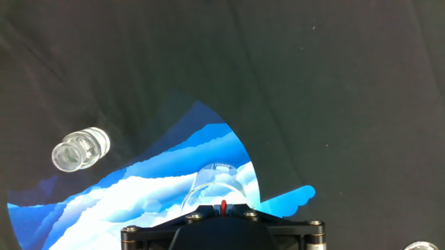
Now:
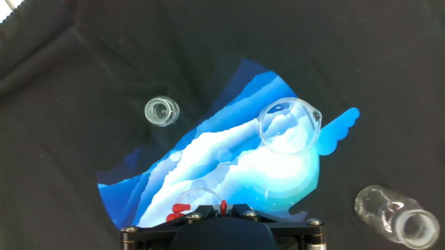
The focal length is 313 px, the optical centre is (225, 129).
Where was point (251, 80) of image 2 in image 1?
[200, 129]
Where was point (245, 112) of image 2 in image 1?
[185, 163]
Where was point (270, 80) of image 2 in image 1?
[223, 134]
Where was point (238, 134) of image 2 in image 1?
[172, 186]
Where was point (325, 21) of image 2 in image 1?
[303, 79]
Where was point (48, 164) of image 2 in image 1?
out of view
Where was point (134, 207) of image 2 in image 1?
[44, 236]
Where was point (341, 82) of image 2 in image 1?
[304, 155]
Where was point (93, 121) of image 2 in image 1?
[10, 134]
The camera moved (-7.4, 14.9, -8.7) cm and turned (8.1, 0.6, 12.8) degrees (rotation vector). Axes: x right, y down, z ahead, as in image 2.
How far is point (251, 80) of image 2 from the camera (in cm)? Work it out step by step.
Match in image 1: (200, 129)
Lens distortion: small
Corrected for the turn = (200, 129) rotated by (-8.1, -0.6, -12.8) degrees = (202, 179)
Disparity in y = 179 - 80 = 99 px
Pixels from centre = 179 - 129 = 50 px
Depth = (focal length × move down - pixels from centre × move ahead) / disparity = (313 × 14.9 - 50 × (-8.7)) / 99 = (4663.7 - (-435)) / 99 = 5098.7 / 99 = 51.5 cm
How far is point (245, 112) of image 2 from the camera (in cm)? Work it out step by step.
Match in image 1: (185, 163)
Lens distortion: small
Corrected for the turn = (185, 163) rotated by (-8.1, -0.6, -12.8) degrees = (194, 217)
Disparity in y = 217 - 112 = 105 px
Pixels from centre = 217 - 129 = 88 px
Depth = (focal length × move down - pixels from centre × move ahead) / disparity = (313 × 14.9 - 88 × (-8.7)) / 105 = (4663.7 - (-765.6)) / 105 = 5429.3 / 105 = 51.7 cm
